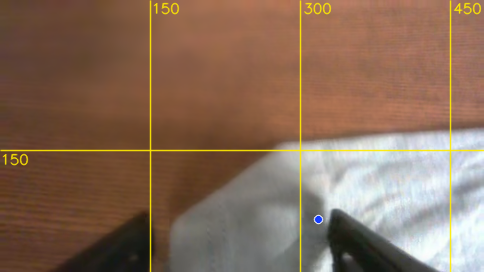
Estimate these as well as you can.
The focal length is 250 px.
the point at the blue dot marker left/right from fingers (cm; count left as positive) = -3.2
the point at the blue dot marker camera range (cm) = 10.0
